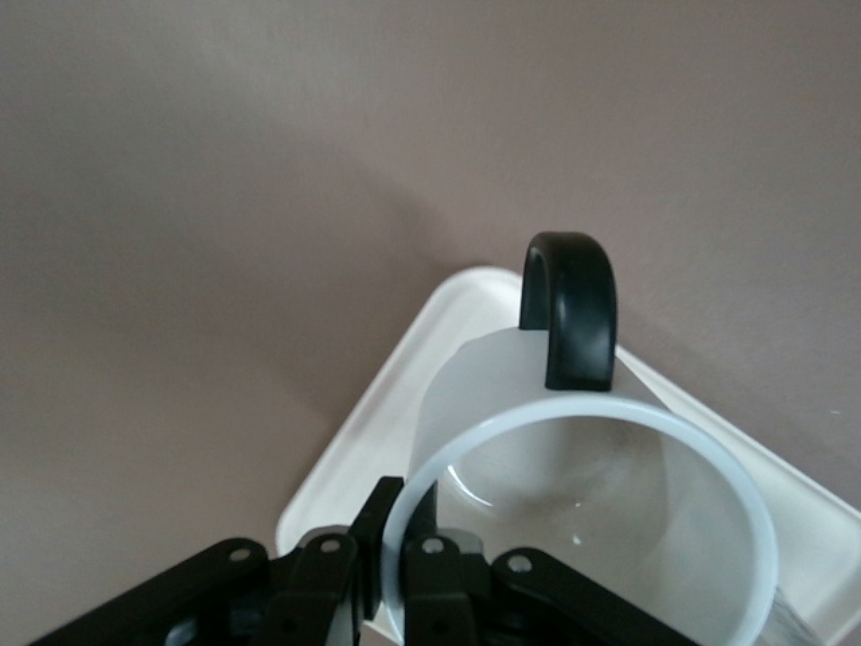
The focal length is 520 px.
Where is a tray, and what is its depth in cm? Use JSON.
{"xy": [476, 303], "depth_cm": 27.6}
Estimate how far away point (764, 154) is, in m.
0.262
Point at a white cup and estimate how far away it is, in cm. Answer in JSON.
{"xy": [602, 481], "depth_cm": 19.4}
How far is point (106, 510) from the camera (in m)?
0.315
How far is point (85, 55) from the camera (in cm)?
26.7
